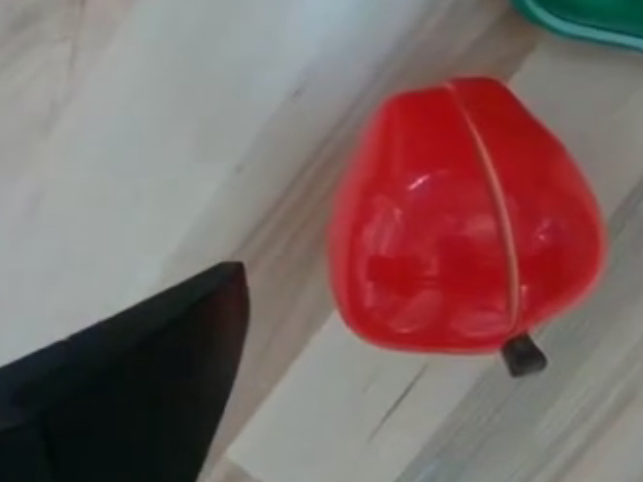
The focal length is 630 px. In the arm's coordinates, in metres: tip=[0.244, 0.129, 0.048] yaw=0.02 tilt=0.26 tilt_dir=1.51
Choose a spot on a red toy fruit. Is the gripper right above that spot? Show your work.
Red toy fruit: pixel (469, 229)
Spot straight below the gripper: (469, 273)
Gap right in the picture ≈ 0.000 m
Gap up in the picture ≈ 0.008 m
Picture right, in the arm's axes = (cos(yaw), sin(yaw)) = (cos(0.02), sin(0.02)) = (1.000, 0.020)
Picture up, in the arm's axes = (-sin(yaw), cos(yaw)) = (-0.020, 1.000)
Move = gap right × picture right + gap up × picture up = 0.000 × (1.000, 0.020) + 0.008 × (-0.020, 1.000) = (0.000, 0.008) m
Goal = tip + move = (0.244, 0.129) + (0.000, 0.008) = (0.244, 0.137) m
Length of the move = √(0.000² + 0.008²) = 0.008 m
Lined up (within 0.02 m)? 0.008 < 0.02, so yes
